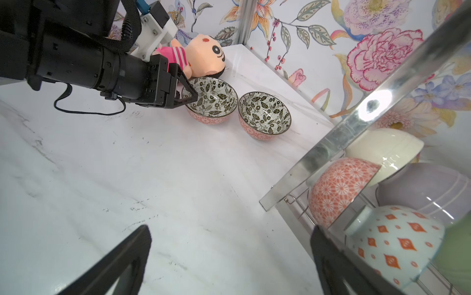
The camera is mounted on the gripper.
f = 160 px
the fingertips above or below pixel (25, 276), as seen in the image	above
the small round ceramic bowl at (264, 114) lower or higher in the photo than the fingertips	higher
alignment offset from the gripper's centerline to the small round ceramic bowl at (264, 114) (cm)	right by 8.9, then down by 4.1
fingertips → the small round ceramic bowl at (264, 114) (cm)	33.6
